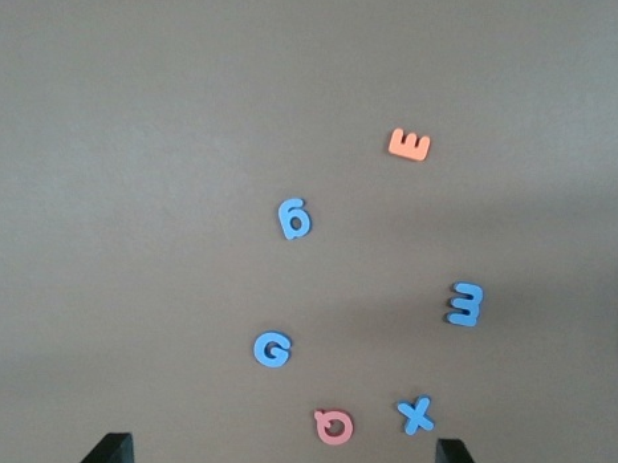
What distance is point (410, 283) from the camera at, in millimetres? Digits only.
453
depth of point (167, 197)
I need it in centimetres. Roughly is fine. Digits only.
45
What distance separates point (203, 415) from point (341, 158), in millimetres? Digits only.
266
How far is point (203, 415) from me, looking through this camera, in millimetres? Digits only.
466
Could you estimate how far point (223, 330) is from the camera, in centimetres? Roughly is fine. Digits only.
46
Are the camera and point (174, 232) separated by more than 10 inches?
yes
